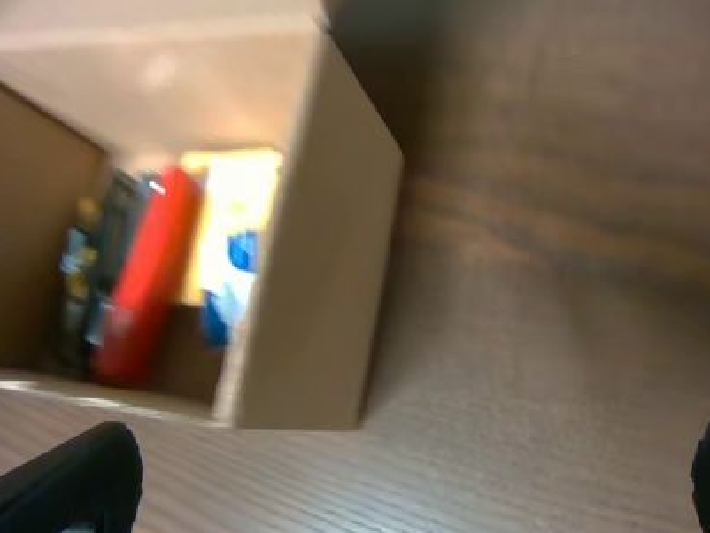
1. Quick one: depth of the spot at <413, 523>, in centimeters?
Approximately 23.2 centimeters.
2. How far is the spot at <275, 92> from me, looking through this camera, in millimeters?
The camera is 237 millimeters from the spot at <275, 92>.
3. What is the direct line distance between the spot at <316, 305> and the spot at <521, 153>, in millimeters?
My estimate is 123 millimeters.
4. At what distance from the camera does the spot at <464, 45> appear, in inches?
The spot at <464, 45> sits about 11.2 inches away.
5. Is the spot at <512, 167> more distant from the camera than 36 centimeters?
No.
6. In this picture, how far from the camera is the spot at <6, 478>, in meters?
0.080 meters or so.
